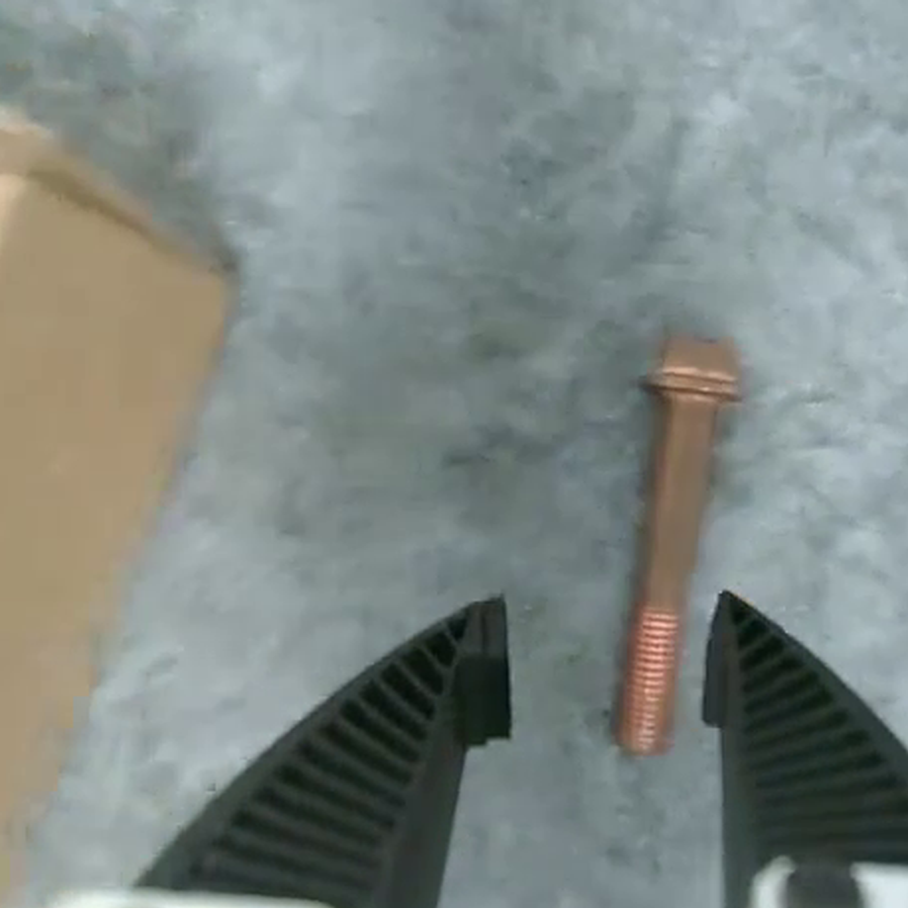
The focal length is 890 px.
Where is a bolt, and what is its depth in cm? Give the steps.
Location: (679, 537)
Edges: (658, 753), (697, 337)
Size in the image = sqrt((697 - 658)**2 + (753 - 337)**2) = 418 px
Physical size ~ 7.5 cm
Depth = focal length * physical size / size in the image = 890 * 7.5 / 418 = 16.0 cm
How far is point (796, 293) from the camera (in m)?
0.169
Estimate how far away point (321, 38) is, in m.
0.180
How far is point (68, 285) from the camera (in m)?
0.124
